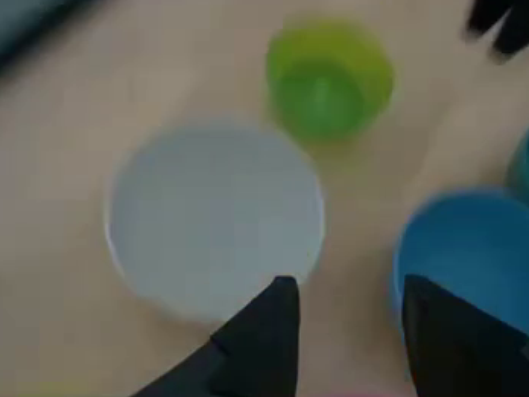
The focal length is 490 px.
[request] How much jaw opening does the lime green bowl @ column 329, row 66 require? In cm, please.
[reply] 11.8cm.
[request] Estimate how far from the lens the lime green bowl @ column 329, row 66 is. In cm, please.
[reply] 49.4cm.
